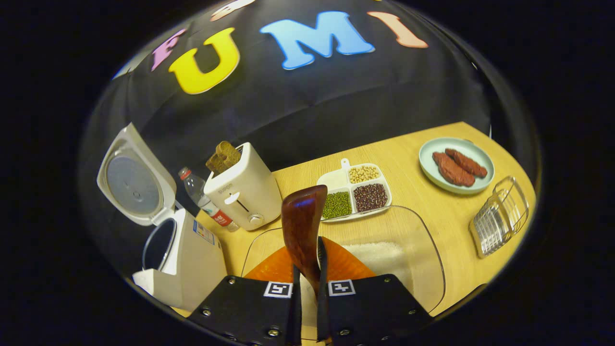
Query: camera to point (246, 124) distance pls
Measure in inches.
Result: ~19.1 inches
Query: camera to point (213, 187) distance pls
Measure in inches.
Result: ~9.6 inches
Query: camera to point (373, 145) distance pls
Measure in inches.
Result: ~17.5 inches
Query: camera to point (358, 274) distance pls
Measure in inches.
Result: ~3.1 inches
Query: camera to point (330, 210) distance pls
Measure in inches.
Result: ~11.7 inches
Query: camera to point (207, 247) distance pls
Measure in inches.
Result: ~8.5 inches
